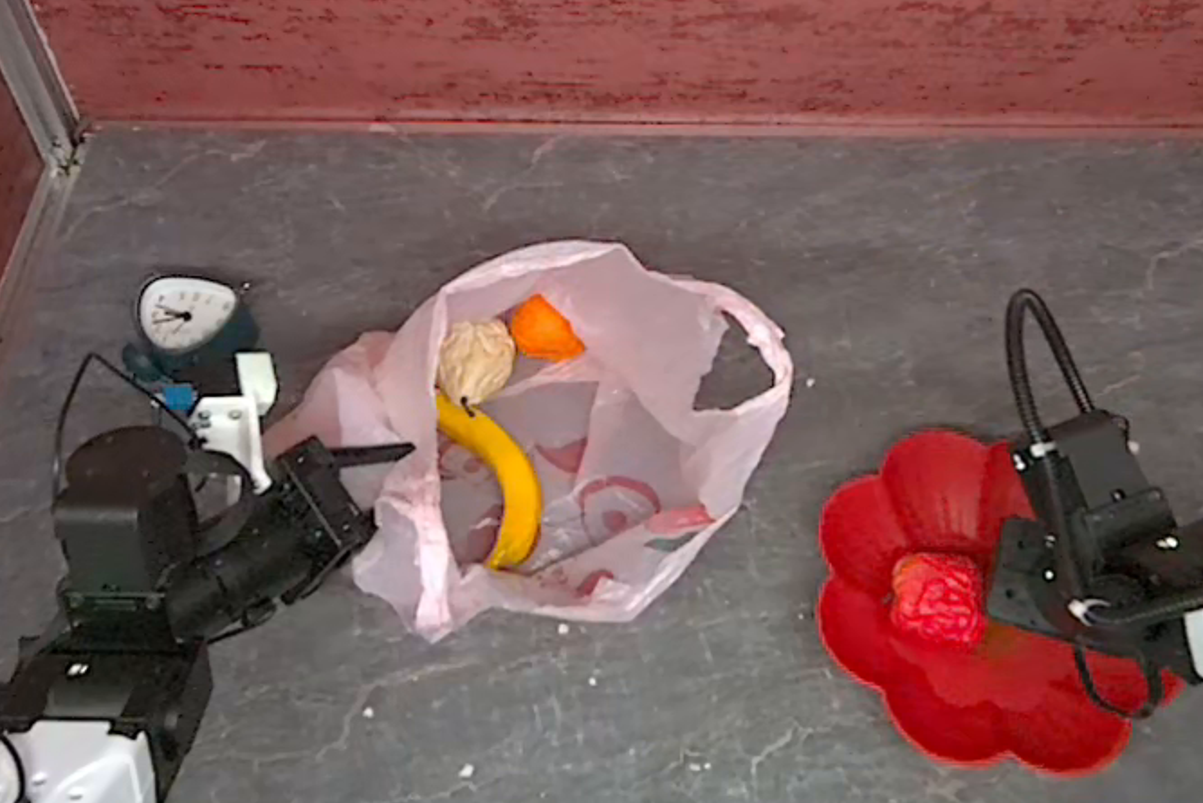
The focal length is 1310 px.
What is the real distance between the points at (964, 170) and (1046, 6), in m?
0.16
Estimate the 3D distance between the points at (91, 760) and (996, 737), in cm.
57.9
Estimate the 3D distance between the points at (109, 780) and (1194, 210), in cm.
100.5
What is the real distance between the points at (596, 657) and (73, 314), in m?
0.54
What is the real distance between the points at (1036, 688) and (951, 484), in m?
0.15
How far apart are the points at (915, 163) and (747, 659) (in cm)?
51.5
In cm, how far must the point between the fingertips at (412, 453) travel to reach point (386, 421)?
2.8
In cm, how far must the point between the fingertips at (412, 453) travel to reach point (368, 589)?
9.5
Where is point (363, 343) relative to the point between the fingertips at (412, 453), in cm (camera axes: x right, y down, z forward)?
-5.0, -6.2, 9.9
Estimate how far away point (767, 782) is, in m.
0.86
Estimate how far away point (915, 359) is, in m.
1.08
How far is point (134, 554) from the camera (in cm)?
62.3
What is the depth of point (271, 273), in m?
1.14
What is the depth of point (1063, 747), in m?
0.84
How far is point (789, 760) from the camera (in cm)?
87.2
